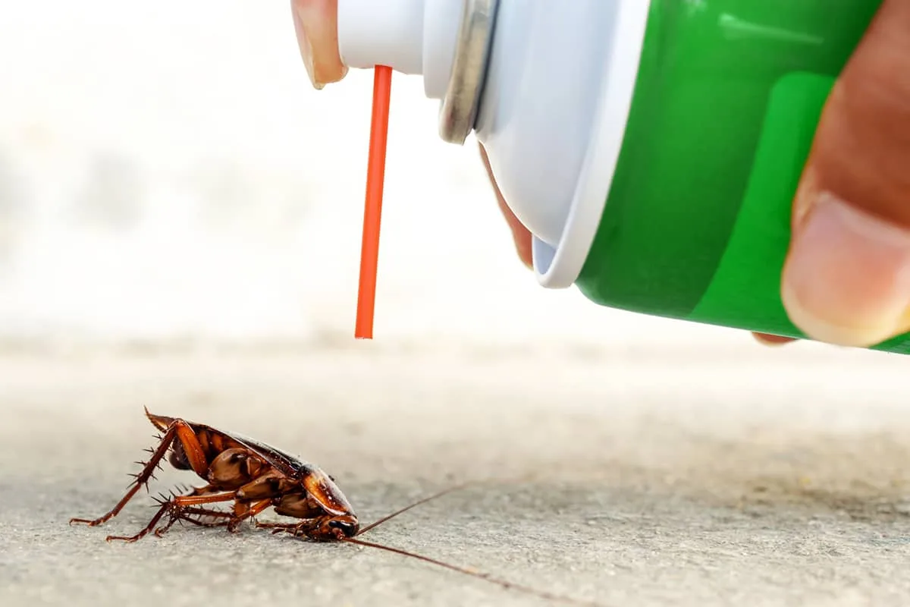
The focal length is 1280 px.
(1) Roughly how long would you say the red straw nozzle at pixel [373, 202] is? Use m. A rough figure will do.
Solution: 0.04 meters
